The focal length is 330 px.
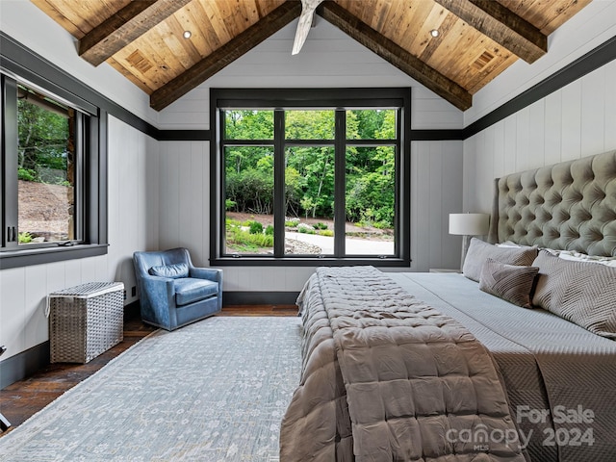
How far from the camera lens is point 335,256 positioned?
453cm

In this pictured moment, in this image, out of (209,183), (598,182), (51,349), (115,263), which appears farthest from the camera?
(209,183)

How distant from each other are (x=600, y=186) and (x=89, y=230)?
14.1 feet

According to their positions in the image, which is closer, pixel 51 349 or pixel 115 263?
pixel 51 349

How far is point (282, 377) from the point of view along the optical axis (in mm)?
2338

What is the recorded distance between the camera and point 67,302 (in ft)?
8.57

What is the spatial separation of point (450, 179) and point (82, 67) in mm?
4303

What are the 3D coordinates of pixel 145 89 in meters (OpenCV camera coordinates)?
(-2.04, -1.78, 4.10)

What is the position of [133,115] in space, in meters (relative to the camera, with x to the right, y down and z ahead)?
(-2.07, -1.36, 3.86)

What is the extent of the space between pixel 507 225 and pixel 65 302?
4.00 meters

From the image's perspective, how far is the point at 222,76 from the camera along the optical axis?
4355 mm

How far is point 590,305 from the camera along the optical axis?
160 cm

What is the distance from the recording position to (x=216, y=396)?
6.86ft

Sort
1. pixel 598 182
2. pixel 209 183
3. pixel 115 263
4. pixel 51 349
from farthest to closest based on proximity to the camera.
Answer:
pixel 209 183, pixel 115 263, pixel 51 349, pixel 598 182

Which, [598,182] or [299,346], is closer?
[598,182]

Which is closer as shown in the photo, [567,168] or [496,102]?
[567,168]

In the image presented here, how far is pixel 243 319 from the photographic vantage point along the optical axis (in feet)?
12.3

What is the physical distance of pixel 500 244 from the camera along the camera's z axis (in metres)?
3.02

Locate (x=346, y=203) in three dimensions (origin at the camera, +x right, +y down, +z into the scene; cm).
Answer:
(53, -38, 452)

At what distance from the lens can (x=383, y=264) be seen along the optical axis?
4.41 m

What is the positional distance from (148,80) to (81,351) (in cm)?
311

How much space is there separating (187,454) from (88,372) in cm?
140

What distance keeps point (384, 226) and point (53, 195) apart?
372cm
